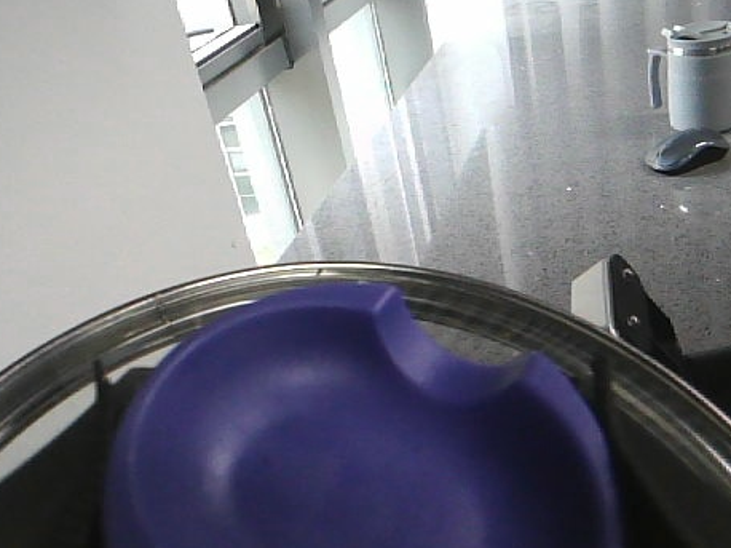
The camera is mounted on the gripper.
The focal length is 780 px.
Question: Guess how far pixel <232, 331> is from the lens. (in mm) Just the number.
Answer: 108

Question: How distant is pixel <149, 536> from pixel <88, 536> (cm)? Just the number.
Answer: 1.3

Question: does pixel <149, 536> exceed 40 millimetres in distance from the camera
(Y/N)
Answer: Y

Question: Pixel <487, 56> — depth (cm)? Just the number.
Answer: 157.1

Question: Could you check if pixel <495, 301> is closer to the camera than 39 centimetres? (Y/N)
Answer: Y

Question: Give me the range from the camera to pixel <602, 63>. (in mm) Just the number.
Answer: 1393

